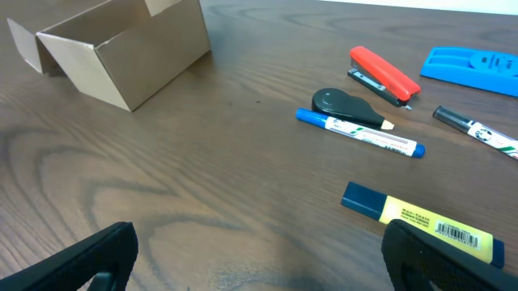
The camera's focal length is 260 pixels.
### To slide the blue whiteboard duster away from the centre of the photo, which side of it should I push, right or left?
Left

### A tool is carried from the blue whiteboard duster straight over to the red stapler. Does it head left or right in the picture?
Left

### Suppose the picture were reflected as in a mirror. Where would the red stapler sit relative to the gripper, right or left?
Left

